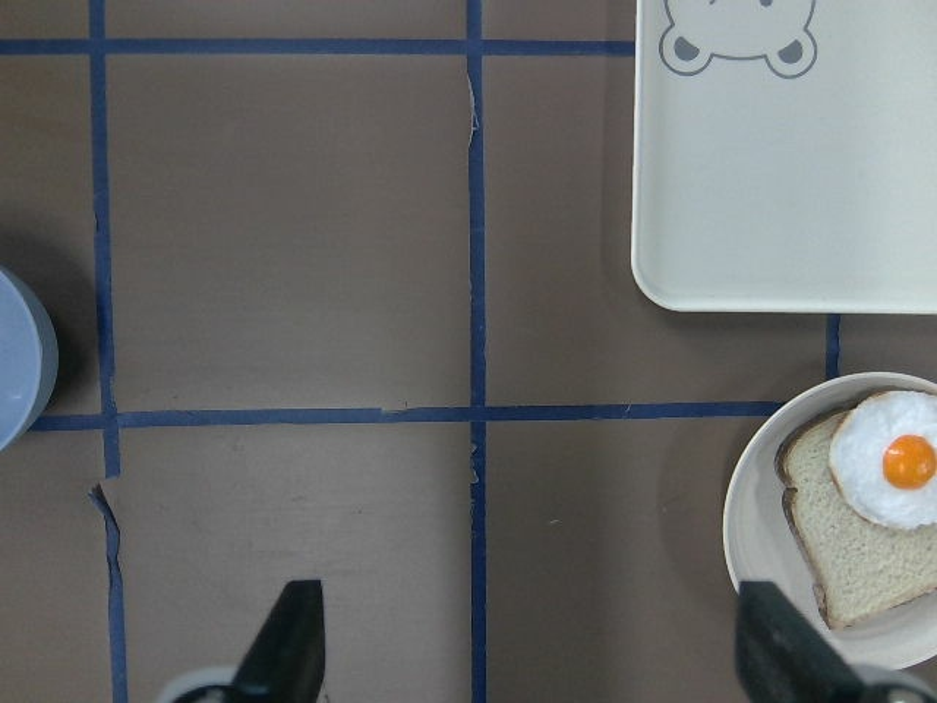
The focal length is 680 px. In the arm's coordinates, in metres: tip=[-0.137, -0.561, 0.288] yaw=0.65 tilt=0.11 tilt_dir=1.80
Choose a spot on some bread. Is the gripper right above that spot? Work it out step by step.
Bread: pixel (870, 567)
Where the gripper would land: (475, 437)
Gap right in the picture ≈ 0.260 m
Gap up in the picture ≈ -0.091 m
Picture right, in the arm's axes = (cos(yaw), sin(yaw)) = (cos(0.65), sin(0.65)) = (0.796, 0.605)
Picture up, in the arm's axes = (-sin(yaw), cos(yaw)) = (-0.605, 0.796)
Move = gap right · picture right + gap up · picture up = 0.260 · (0.796, 0.605) + (-0.091) · (-0.605, 0.796) = (0.262, 0.085) m
Target = tip + move = (-0.137, -0.561) + (0.262, 0.085) = (0.125, -0.476) m
Distance to move = √(0.262² + 0.085²) = 0.275 m
Lined up (within 0.02 m)? 0.275 ≥ 0.02, so no
